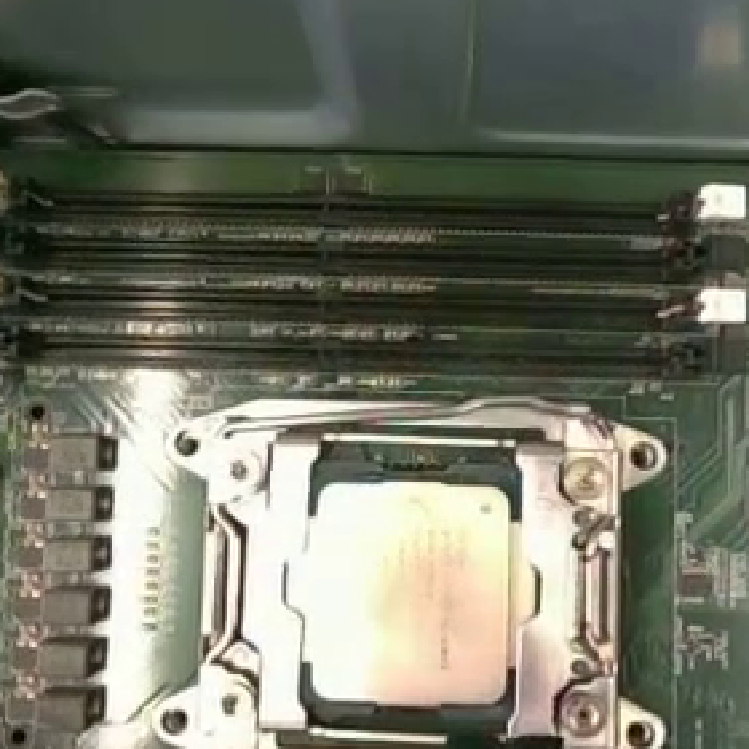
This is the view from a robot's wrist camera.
Question: which way would the cover at 589,571 have to go, left or right, to be in the middle of the frame horizontally? Format: JSON
Answer: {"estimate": "left"}

Question: Is the cpu too wide to fit in a gripper that opens to 0.1 m? Format: JSON
Answer: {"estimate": false}

Question: To get to the cpu, must the cover at 589,571 move right or left in the picture? Format: JSON
Answer: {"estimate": "left"}

